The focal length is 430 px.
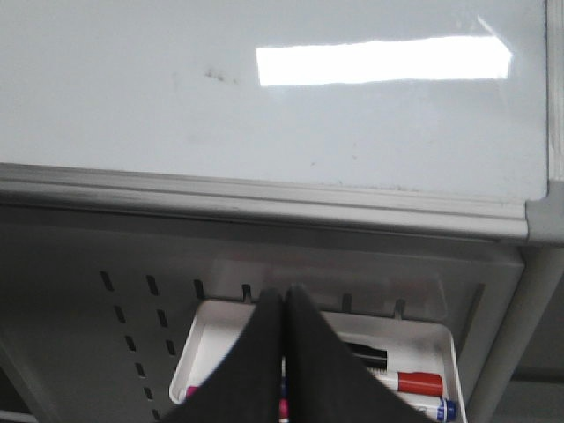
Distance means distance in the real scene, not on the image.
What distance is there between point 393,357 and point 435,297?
0.056 metres

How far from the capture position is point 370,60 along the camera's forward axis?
0.239 meters

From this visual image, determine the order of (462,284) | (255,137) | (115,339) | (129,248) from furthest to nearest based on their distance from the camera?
(115,339), (129,248), (462,284), (255,137)

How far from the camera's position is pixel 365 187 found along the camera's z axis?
229mm

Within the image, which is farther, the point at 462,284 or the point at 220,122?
the point at 462,284

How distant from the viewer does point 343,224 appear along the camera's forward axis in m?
0.225

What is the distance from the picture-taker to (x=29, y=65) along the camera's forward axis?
260mm

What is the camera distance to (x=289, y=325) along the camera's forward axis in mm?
92

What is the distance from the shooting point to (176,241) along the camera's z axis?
315 mm

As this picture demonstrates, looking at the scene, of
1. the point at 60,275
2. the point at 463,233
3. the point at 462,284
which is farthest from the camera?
the point at 60,275

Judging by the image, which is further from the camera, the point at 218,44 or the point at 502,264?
the point at 502,264

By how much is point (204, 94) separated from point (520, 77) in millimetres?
170

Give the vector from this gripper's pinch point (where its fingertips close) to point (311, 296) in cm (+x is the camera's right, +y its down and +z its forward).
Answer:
(2.0, 4.4, 22.9)

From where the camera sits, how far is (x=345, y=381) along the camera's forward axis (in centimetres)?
7.1

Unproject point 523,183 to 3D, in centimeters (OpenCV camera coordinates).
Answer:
(12.1, -1.0, 22.1)

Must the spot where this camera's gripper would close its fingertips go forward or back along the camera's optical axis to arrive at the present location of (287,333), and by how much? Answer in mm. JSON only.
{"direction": "back", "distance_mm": 27}

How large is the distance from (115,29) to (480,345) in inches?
13.33

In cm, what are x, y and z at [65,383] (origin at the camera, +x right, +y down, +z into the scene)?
(-24.1, 19.9, 47.8)

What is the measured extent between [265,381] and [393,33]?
21.7cm

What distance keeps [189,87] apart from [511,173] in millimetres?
180

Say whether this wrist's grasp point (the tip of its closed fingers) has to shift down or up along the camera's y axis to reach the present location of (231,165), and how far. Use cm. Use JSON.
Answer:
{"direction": "up", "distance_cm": 5.2}

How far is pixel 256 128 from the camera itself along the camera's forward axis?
24.0 centimetres

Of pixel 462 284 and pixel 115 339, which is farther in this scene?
pixel 115 339

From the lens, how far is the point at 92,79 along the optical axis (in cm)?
25.4

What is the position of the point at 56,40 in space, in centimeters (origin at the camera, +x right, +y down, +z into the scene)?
(-13.7, -9.7, 26.0)

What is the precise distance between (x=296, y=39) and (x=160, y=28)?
80 mm

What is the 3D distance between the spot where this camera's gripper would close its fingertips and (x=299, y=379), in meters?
0.042
